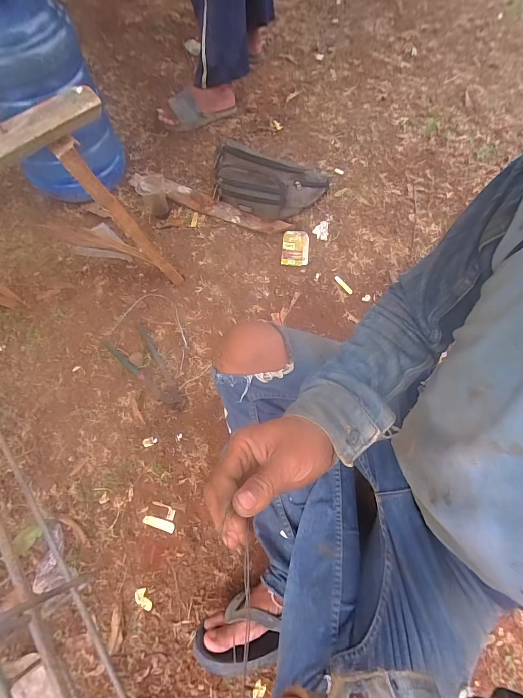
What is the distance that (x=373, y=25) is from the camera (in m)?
1.262

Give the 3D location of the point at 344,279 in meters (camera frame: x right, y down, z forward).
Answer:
(0.206, -0.172, 0.808)

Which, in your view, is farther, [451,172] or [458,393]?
[451,172]

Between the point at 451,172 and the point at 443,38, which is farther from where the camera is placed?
the point at 443,38

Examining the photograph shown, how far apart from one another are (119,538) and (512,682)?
67.1cm

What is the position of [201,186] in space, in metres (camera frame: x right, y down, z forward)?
(-0.170, -0.460, 0.918)

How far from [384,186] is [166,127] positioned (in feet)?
2.222

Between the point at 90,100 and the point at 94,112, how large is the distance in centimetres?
1.8

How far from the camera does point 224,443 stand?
654 millimetres

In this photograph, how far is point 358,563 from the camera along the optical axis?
44.9 centimetres

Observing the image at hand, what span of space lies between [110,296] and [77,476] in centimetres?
41.3

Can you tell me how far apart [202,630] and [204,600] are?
7.5cm

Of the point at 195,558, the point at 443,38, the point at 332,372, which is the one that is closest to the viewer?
the point at 332,372

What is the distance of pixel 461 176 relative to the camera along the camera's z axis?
0.928 metres

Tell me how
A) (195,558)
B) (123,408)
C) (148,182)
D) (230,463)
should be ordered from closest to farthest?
(230,463), (195,558), (123,408), (148,182)

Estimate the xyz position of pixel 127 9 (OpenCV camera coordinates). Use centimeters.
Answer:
(-52.0, -132.3, 126.7)

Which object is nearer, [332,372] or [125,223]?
[332,372]

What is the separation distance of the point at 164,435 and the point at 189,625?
31.6 cm

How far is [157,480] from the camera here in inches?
24.50

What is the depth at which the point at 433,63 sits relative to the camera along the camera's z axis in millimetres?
1155

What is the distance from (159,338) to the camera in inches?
29.24

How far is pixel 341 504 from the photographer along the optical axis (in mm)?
489

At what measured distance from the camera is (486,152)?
970 millimetres
